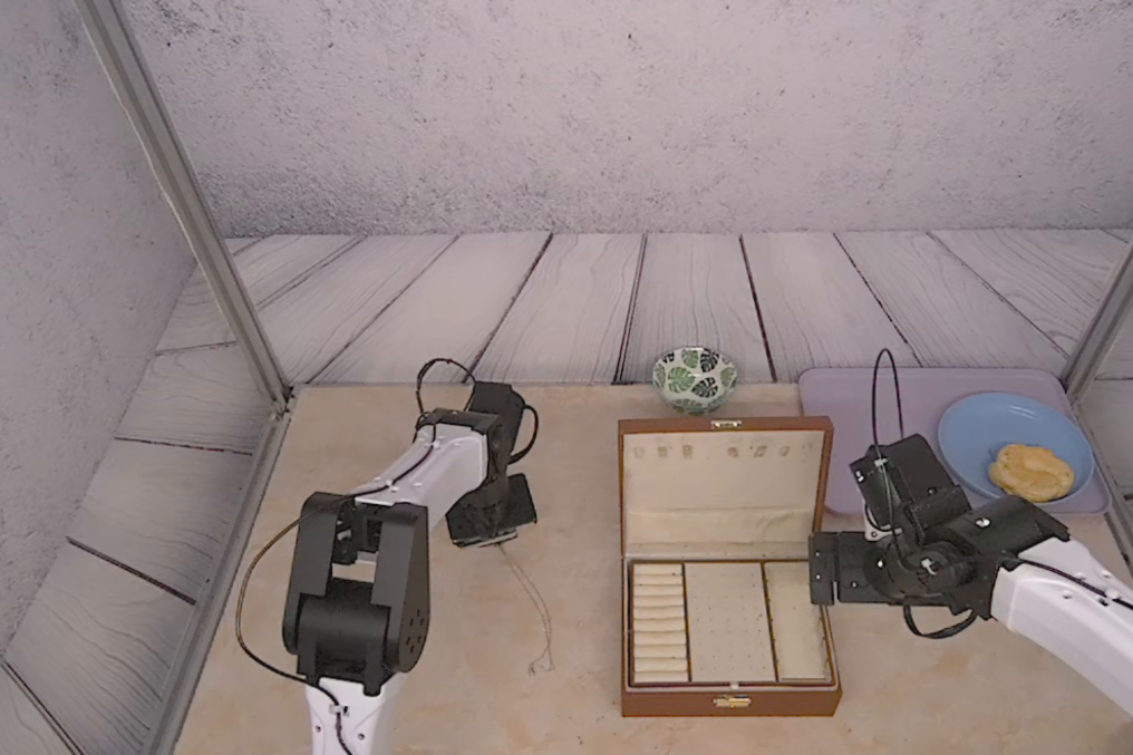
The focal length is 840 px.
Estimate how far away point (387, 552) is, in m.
0.612
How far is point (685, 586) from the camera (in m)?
0.950
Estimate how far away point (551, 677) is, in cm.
94.7
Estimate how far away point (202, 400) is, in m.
1.087
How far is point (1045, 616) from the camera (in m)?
0.542
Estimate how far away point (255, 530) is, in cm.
108.4
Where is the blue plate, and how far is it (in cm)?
(970, 437), 113.1 cm
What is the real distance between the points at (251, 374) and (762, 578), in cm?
78.1
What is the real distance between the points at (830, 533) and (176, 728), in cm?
73.1
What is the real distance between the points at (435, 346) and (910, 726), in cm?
79.8
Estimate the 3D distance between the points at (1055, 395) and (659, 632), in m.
0.704
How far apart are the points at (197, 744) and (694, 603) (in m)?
0.554
